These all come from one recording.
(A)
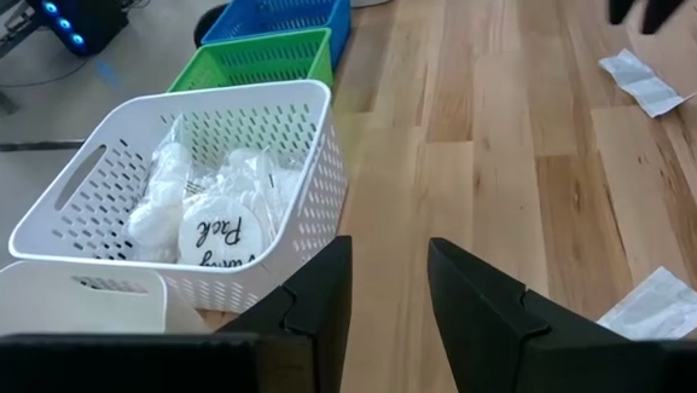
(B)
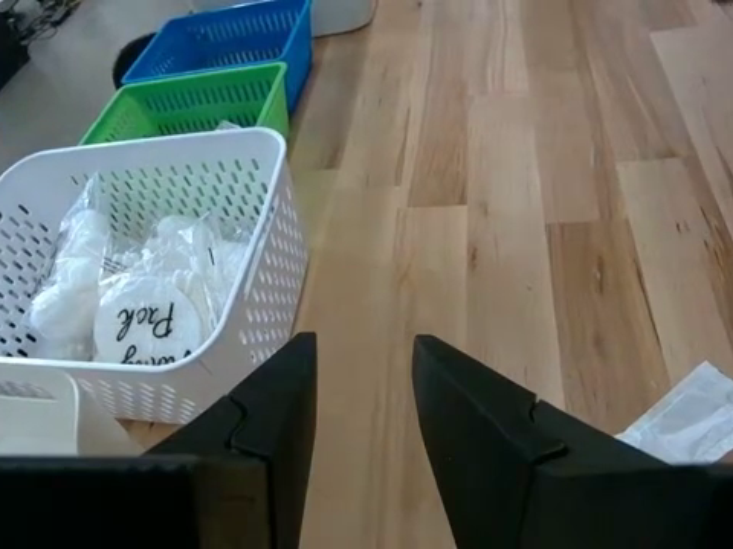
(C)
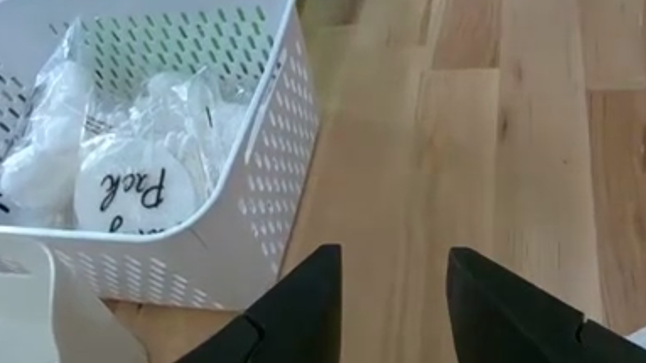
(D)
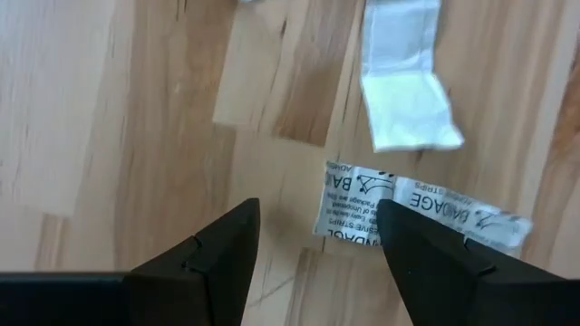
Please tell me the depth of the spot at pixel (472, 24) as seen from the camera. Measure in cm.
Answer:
11.2 cm.
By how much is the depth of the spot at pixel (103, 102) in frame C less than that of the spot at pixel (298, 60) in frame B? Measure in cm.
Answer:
14.8 cm.
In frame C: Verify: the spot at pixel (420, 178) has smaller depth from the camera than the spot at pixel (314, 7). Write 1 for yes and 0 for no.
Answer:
1
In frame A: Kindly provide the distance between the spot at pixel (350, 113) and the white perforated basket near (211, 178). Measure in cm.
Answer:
15.5 cm.
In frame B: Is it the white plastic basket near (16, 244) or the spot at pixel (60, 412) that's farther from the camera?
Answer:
The white plastic basket near (16, 244).
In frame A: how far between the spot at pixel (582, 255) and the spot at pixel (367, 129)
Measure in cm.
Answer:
19.8 cm.
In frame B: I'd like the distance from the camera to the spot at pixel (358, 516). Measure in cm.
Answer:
21.5 cm.
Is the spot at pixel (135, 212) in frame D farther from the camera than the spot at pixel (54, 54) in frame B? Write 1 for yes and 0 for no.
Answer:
0
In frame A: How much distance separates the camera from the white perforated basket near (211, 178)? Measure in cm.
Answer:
27.4 cm.
